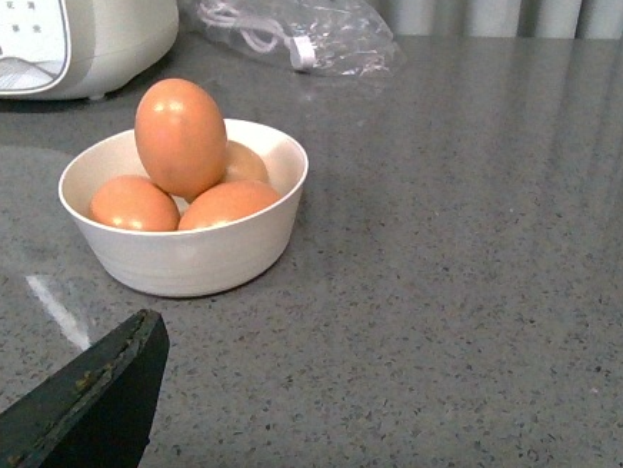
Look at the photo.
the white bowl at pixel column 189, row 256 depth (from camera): 24.4 cm
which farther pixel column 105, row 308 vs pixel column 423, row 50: Pixel column 423, row 50
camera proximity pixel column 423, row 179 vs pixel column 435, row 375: Pixel column 435, row 375
